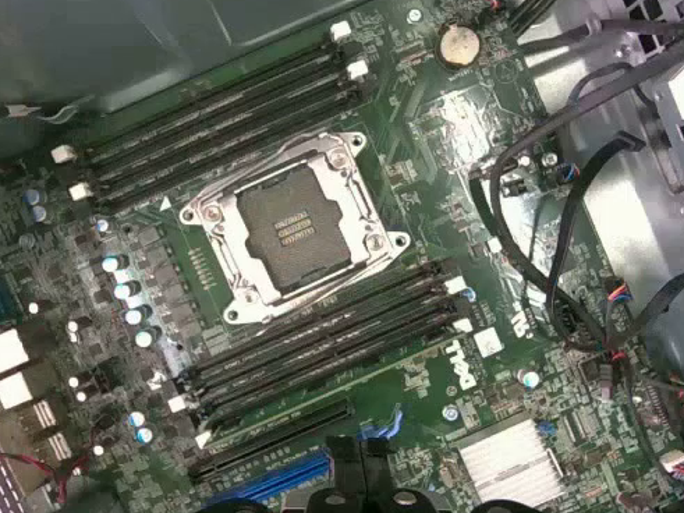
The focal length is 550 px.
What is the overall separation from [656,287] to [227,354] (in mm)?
230

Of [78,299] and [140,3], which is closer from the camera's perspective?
[140,3]

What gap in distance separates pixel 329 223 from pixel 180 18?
0.117 m

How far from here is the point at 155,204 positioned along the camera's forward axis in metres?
0.283

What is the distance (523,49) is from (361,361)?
18.2 centimetres

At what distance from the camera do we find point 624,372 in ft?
0.948

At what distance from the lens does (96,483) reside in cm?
28.9

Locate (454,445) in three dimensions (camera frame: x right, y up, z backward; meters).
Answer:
(0.060, -0.100, -0.292)

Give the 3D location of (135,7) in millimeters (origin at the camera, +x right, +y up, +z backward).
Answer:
(-83, 100, -216)

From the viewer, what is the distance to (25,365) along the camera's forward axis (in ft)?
0.858

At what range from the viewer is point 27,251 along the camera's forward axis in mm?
284

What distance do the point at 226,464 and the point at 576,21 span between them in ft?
0.957

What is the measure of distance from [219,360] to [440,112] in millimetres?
172

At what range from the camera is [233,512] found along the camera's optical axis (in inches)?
3.90

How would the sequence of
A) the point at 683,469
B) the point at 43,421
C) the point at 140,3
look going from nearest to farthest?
the point at 140,3 < the point at 43,421 < the point at 683,469

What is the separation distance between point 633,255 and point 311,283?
17.1 cm

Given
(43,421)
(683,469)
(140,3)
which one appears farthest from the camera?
(683,469)

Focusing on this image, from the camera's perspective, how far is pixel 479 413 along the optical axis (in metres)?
0.291

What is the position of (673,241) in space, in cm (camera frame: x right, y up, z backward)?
(17.8, 0.8, -29.5)

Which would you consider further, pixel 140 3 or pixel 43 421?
pixel 43 421

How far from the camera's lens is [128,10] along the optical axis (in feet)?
0.711

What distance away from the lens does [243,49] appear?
0.913 feet

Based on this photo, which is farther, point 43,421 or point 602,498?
point 602,498
